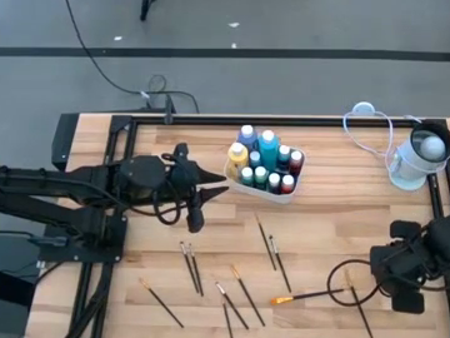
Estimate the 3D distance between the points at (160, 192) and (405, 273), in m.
0.467
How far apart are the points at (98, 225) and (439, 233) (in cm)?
72.1
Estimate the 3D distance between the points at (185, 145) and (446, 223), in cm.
50.9
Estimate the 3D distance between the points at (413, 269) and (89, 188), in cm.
58.6
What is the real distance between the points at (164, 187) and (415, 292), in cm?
52.9
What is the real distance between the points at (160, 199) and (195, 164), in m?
0.097
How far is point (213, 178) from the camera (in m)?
0.837
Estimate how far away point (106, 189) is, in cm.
71.9
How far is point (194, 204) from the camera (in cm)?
78.2
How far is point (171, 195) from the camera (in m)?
0.770
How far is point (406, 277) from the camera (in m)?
0.680
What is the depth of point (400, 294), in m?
0.775
